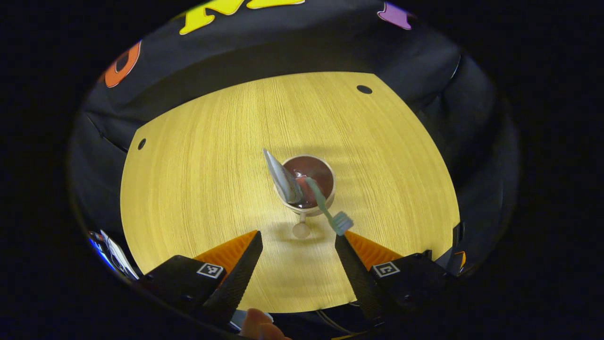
[INFO] point (234, 97) depth (from camera): 40.5 cm
[INFO] point (403, 217) depth (from camera): 27.3 cm
[INFO] point (209, 269) depth (from camera): 6.3 cm
[INFO] point (180, 181) depth (from camera): 30.6 cm
[INFO] point (324, 250) depth (from camera): 25.6 cm
